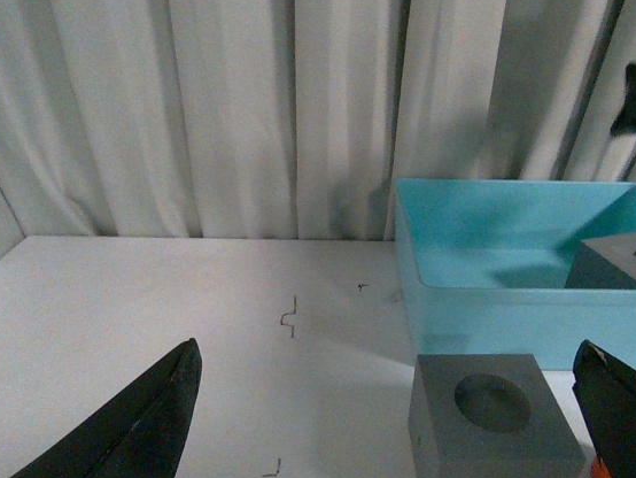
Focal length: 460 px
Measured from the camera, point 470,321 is 39 cm away.
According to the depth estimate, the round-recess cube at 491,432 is 28 cm from the camera.
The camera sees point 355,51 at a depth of 50 cm.
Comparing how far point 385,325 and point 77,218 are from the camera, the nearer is point 385,325.
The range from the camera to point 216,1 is 47 cm.
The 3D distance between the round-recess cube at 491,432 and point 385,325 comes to 22 cm.
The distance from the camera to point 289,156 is 58 cm.
